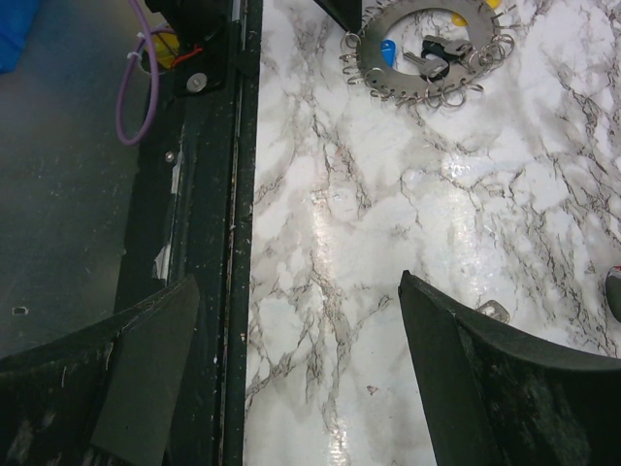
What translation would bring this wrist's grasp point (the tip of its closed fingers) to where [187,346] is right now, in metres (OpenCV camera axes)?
(-0.040, 0.021, -0.009)

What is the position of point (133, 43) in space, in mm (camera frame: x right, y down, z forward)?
(-258, -275, 541)

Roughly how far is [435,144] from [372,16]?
185mm

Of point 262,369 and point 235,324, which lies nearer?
point 262,369

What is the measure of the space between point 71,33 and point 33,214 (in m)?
0.32

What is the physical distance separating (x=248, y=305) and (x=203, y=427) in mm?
109

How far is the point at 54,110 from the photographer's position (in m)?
0.55

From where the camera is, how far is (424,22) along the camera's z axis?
0.40 meters

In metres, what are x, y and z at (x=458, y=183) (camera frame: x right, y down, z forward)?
(0.126, -0.045, 0.329)

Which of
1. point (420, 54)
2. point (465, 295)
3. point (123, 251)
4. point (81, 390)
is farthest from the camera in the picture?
point (123, 251)

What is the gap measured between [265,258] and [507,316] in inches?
8.25

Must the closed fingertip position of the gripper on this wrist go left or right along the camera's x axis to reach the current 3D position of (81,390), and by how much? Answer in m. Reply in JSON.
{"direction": "left", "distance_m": 0.041}

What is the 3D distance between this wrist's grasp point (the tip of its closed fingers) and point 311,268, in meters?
0.19

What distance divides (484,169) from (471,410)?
0.28 meters

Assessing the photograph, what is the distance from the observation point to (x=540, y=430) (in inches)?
2.40

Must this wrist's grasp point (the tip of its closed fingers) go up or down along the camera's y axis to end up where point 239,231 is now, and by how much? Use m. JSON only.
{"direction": "up", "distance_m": 0.023}

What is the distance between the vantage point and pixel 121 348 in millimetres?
91

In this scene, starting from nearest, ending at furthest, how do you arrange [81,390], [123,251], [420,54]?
1. [81,390]
2. [420,54]
3. [123,251]

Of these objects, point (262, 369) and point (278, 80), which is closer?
point (262, 369)

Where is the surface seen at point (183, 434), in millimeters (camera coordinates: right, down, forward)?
(-112, 172, 327)

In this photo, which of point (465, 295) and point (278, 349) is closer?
point (465, 295)

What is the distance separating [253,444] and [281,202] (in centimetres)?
21.4

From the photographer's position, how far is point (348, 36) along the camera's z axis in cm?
42.3

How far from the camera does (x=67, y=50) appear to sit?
58.8cm

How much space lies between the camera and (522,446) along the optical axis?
6.7cm

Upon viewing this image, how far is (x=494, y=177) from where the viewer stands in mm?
320

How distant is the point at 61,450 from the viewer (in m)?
0.07
